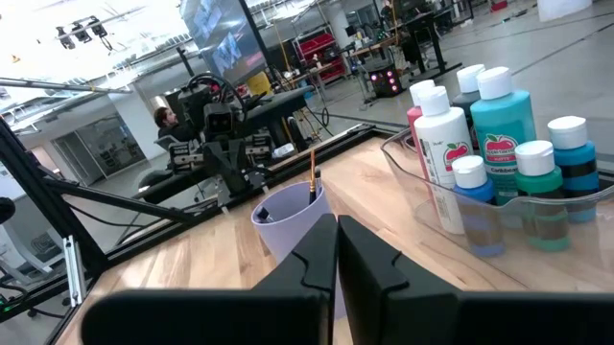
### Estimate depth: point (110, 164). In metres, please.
5.03m

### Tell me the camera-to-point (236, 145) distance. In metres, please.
0.55m

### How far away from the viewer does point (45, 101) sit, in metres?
4.59m

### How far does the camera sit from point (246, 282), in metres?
0.44m

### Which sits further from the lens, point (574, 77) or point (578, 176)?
Point (574, 77)

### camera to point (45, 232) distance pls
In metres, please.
2.81m

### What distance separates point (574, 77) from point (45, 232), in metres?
4.94m

